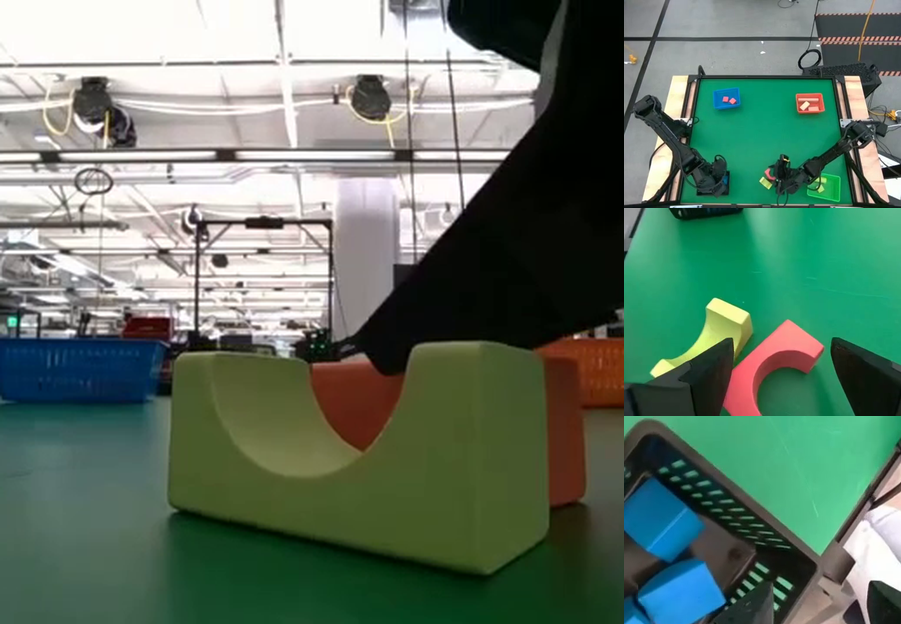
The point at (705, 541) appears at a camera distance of 18.9 cm.
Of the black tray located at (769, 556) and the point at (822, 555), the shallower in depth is the black tray located at (769, 556).
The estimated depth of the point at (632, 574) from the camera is 17.4 cm.
